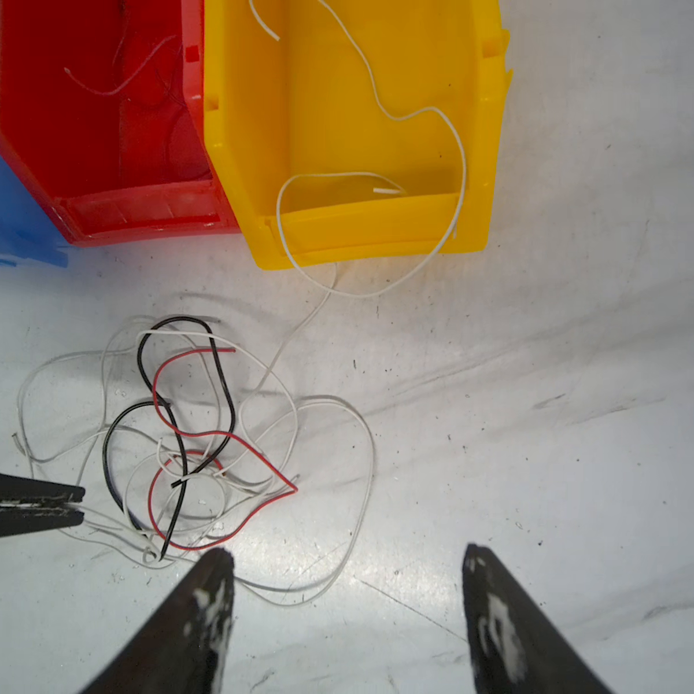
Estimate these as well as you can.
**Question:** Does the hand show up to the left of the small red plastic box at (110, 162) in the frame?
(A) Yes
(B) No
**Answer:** B

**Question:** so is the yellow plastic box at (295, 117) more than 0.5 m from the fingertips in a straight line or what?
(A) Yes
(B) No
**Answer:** B

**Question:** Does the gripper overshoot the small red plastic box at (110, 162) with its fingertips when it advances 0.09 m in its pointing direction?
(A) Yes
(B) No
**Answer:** B

